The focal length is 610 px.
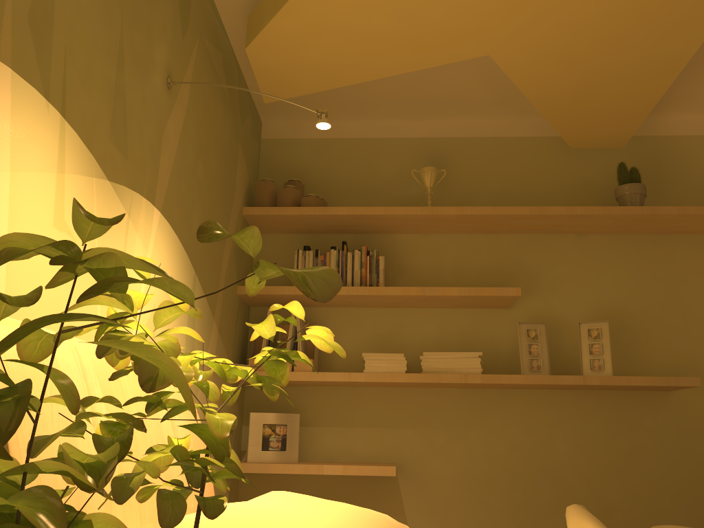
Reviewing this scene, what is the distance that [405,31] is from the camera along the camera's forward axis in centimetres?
227

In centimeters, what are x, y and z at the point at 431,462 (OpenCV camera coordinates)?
(38, 95, 292)

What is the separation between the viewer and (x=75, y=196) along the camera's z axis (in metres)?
1.39

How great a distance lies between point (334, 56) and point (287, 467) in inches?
68.6

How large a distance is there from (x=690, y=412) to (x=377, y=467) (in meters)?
1.55

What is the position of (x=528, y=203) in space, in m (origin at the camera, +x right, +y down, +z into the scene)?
(0.94, -0.32, 3.25)

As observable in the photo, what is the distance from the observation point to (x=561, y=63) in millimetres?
2445

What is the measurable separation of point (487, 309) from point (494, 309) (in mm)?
38

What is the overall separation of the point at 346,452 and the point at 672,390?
160 centimetres

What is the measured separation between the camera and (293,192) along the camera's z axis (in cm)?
306

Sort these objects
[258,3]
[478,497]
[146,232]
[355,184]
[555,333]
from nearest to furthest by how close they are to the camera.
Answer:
1. [146,232]
2. [258,3]
3. [478,497]
4. [555,333]
5. [355,184]

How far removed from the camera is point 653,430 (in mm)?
2910

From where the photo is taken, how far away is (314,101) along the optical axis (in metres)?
3.23

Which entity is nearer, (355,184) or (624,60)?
(624,60)

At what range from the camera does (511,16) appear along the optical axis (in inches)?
85.6

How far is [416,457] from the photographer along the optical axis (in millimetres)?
2932

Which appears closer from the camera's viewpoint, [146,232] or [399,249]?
[146,232]

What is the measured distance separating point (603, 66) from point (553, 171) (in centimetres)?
89

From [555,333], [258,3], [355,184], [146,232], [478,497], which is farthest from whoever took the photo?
[355,184]

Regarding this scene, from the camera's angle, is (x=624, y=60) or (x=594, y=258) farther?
(x=594, y=258)

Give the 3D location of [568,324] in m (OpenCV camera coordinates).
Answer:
(1.09, 0.31, 3.07)

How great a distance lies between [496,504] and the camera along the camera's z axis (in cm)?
286

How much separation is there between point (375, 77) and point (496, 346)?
1440mm
